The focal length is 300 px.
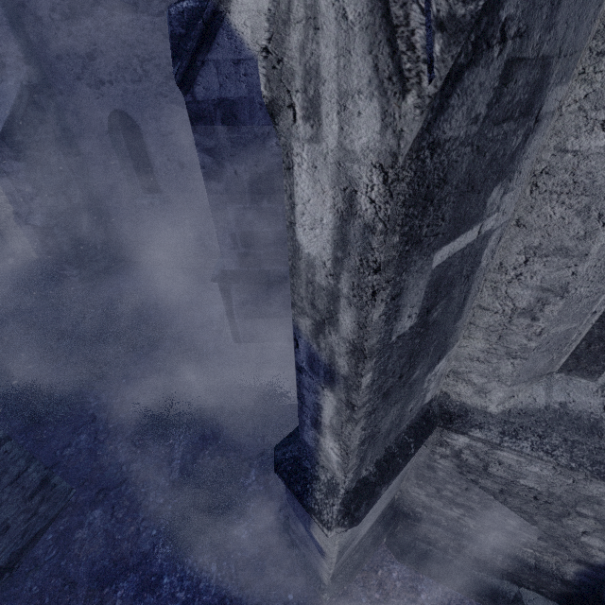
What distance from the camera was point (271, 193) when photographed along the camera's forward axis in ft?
13.0

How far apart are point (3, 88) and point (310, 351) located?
950cm

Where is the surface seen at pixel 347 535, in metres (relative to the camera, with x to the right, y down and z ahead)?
(0.37, 1.93, 2.51)

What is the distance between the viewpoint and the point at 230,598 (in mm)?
3578

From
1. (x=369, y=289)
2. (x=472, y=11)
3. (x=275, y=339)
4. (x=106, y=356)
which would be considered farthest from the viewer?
(x=106, y=356)

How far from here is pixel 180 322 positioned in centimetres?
747

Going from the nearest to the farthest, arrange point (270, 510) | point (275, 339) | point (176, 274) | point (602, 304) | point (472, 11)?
point (472, 11), point (602, 304), point (270, 510), point (275, 339), point (176, 274)

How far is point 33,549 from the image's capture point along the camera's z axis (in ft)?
13.1

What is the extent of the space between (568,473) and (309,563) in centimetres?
286

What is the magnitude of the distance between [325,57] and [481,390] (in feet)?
8.78

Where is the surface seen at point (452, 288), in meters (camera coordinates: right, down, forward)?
(0.80, -0.07, 1.61)

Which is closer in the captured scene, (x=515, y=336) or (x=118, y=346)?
(x=515, y=336)

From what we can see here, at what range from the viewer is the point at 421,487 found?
139 inches

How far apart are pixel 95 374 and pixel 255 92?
586 centimetres

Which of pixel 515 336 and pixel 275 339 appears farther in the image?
pixel 275 339

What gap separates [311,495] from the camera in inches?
88.5

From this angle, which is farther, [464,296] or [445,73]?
[464,296]

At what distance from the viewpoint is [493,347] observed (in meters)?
2.28

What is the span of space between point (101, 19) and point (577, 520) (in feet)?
34.1

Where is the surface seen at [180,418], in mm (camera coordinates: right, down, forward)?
(-2050, 1939, 5066)

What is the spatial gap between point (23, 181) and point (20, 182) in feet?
0.44

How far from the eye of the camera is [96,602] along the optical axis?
3586mm

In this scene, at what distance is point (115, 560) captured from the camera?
389 cm
